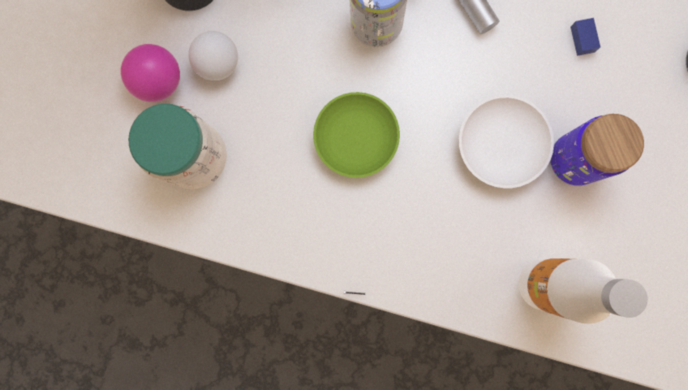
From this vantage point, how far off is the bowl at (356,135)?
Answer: 74.3 cm
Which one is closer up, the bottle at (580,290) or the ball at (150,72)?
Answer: The bottle
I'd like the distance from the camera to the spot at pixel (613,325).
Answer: 71.7 cm
